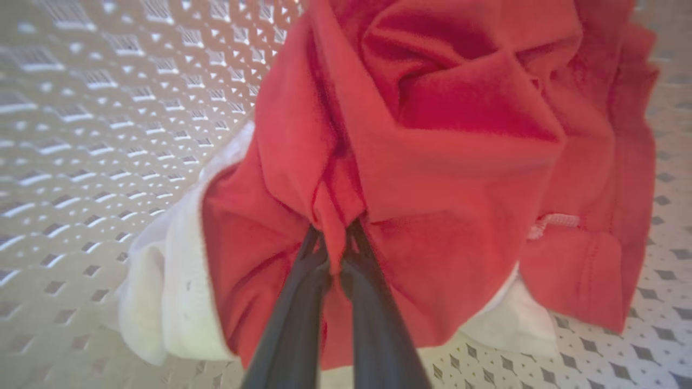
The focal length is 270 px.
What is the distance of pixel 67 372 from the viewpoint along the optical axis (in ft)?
0.33

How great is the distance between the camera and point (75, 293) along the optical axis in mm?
108

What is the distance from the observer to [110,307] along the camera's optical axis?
123 mm

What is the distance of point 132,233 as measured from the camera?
0.13 metres

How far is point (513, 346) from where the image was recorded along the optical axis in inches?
5.91

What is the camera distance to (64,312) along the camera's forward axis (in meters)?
0.10

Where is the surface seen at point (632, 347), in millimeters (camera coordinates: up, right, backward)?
(-77, 138, -117)

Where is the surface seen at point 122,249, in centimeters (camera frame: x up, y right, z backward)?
(-3.1, -10.7, -12.6)

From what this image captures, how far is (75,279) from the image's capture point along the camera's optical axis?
0.351ft

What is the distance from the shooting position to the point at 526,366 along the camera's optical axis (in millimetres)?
141

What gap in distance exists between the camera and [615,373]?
0.377 feet
